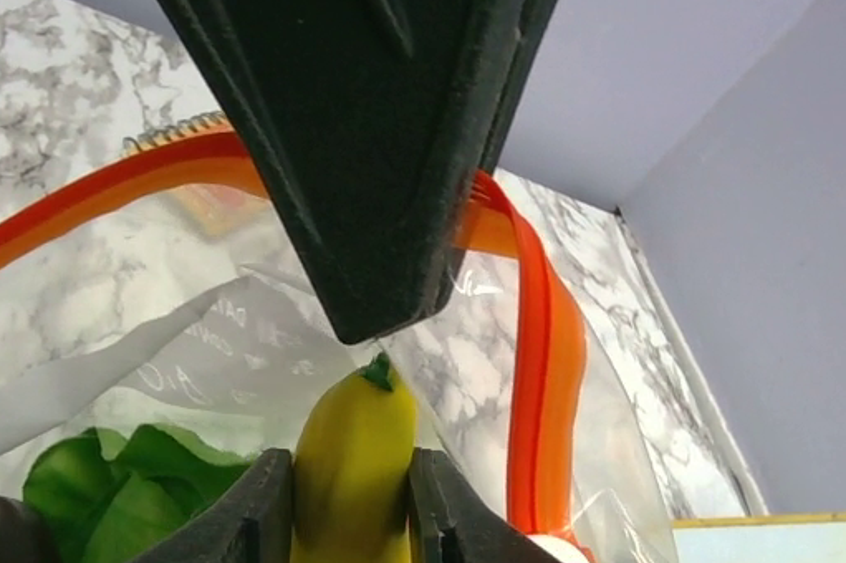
<question>State the distance between the gripper fingertips and the green leaf at (141, 519). [inches]</question>
<answer>2.4</answer>
